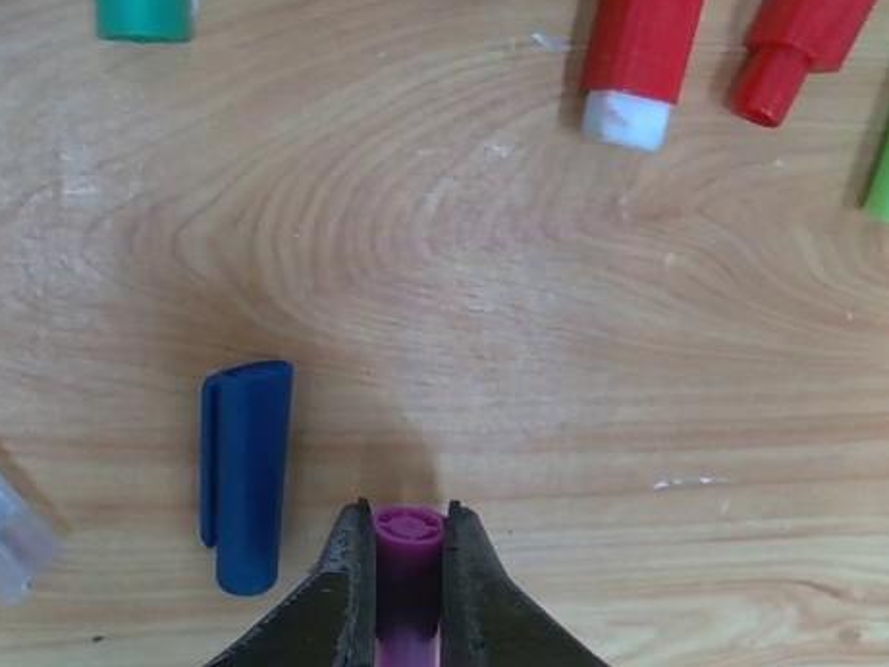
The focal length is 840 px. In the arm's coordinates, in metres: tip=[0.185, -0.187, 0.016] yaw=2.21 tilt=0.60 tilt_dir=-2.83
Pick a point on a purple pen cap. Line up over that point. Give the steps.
Purple pen cap: at (409, 529)
Going straight down, the gripper lands at: (403, 506)
Error right in the image ≈ -0.005 m
Error up in the image ≈ 0.007 m, after correcting for the viewing angle (in raw pixels, the point is below the landing spot)
Image right, in the arm's axes = (cos(yaw), sin(yaw)) = (cos(2.21), sin(2.21)) = (-0.597, 0.803)
Image up, in the arm's axes = (-sin(yaw), cos(yaw)) = (-0.803, -0.597)
Move = error right × image right + error up × image up = -0.005 × (-0.597, 0.803) + 0.007 × (-0.803, -0.597) = (-0.003, -0.008) m
Goal = tip + move = (0.185, -0.187) + (-0.003, -0.008) = (0.182, -0.195) m
Distance to move = √((-0.003)² + (-0.008)²) = 0.009 m
Lined up already (within 0.02 m)? 0.009 < 0.02, so yes
